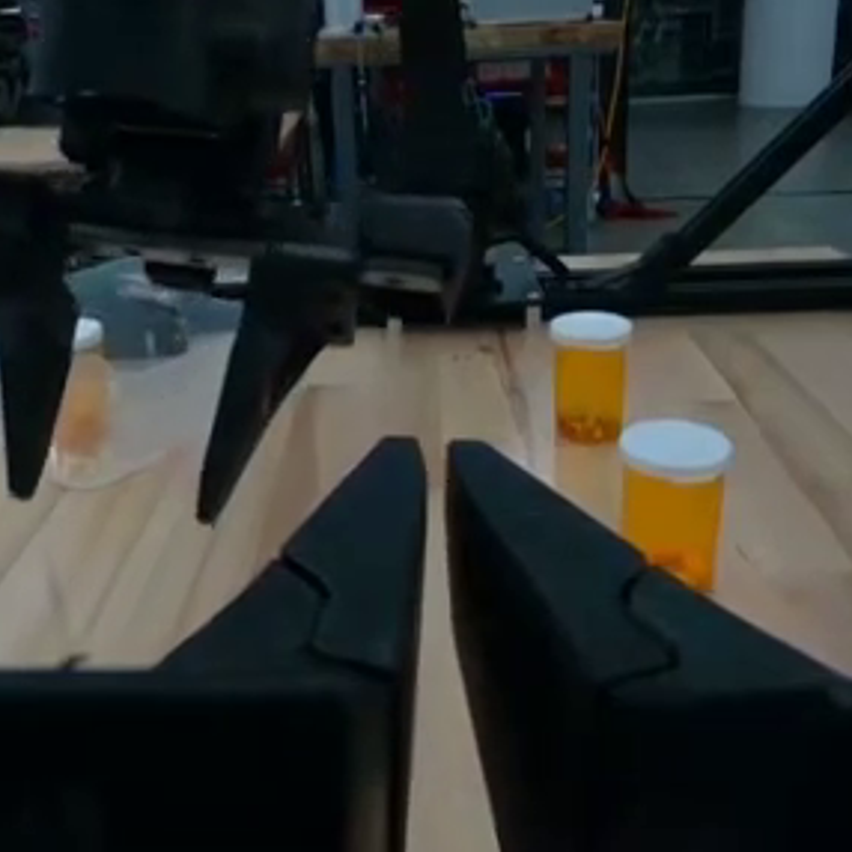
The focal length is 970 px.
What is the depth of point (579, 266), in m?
0.846
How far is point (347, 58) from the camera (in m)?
2.258
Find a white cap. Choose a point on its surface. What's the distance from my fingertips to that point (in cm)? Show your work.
Where the fingertips would meet: at (451, 493), depth ≈ 11.0 cm
White cap: at (668, 448), depth ≈ 40.5 cm
Forward = object depth − fingertip depth = 40.5 − 11.0 = 29.5 cm
Right of the fingertips ≈ 11.9 cm
Down from the fingertips ≈ 3.3 cm
Distance = √(forward² + right² + down²) = √(29.5² + 11.9² + 3.3²) = 32.0 cm
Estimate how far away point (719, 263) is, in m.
0.790
